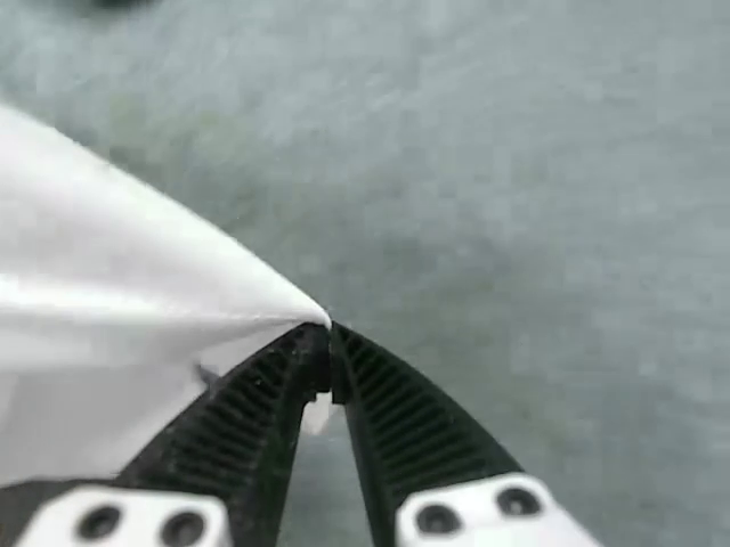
What's nearer the camera in this picture, pixel (372, 358) or pixel (438, 234)? pixel (372, 358)
What's nearer the camera in this picture, pixel (688, 117) or pixel (489, 458)? pixel (489, 458)
Estimate depth: pixel (128, 135). A rough figure will do. 24 cm
Is pixel (329, 91) more than 10 cm from where the picture was taken? Answer yes or no. yes
Depth estimate for pixel (380, 78), please. A rough figure will do. 25 cm
